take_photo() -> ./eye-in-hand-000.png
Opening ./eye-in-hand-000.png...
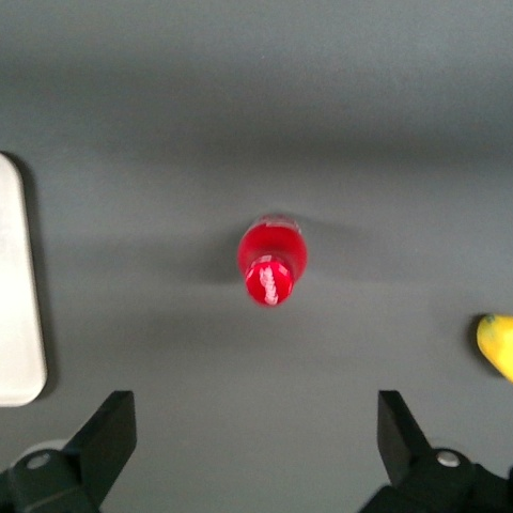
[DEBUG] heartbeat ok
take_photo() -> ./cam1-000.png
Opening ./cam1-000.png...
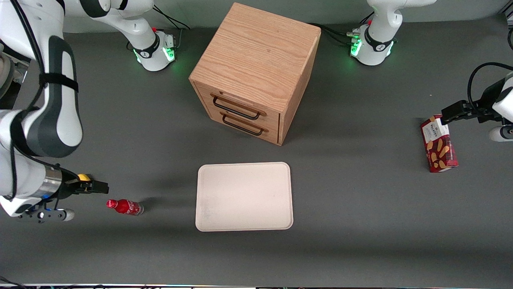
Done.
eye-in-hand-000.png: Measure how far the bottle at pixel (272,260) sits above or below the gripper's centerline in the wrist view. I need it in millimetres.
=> Up: 42 mm
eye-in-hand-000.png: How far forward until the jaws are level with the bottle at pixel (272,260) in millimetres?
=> 78 mm
